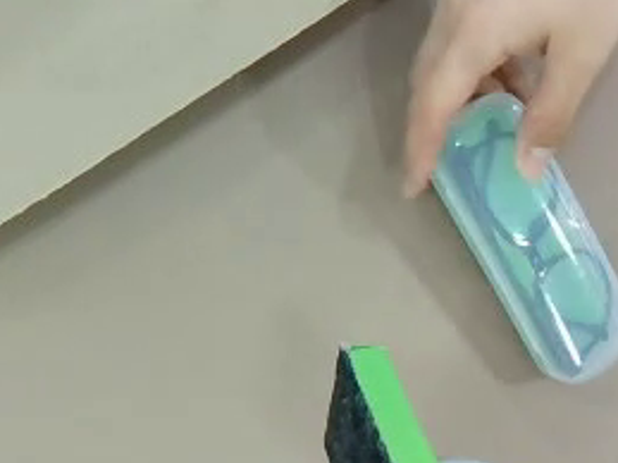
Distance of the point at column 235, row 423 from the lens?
about 16.8in
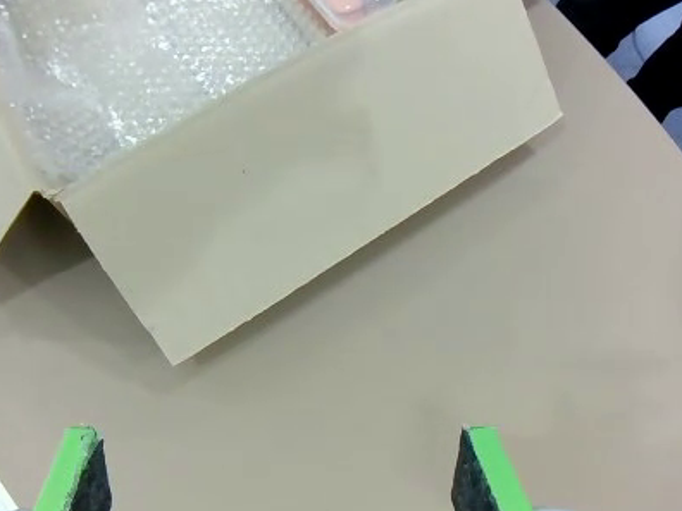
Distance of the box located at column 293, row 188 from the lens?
about 15.1in
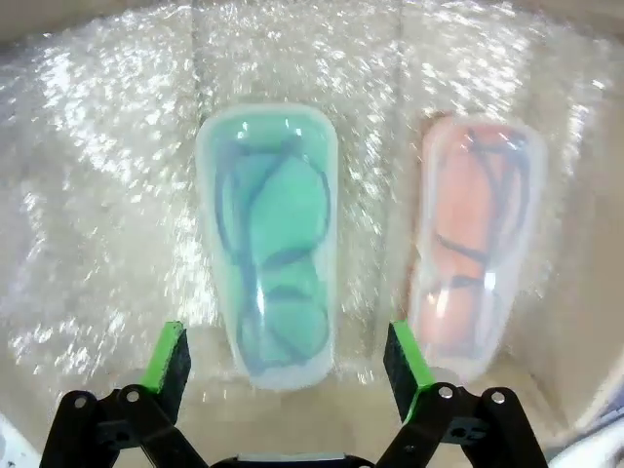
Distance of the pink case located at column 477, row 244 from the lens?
about 6.6in
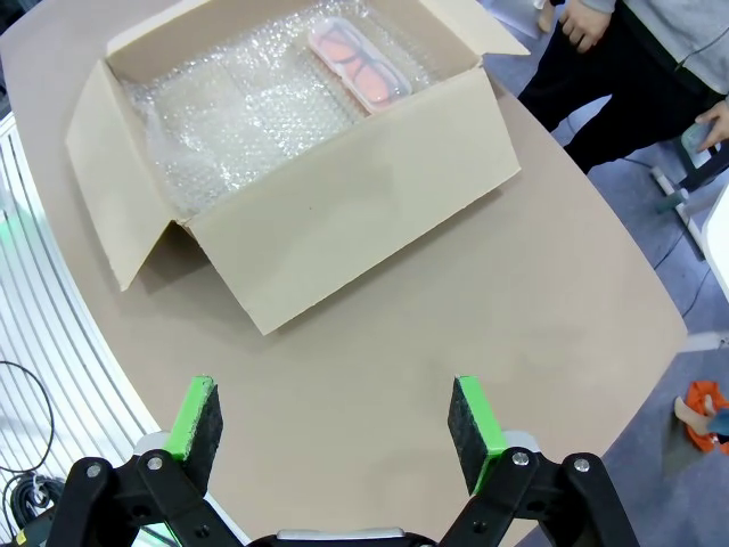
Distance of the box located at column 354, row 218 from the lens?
about 15.2in
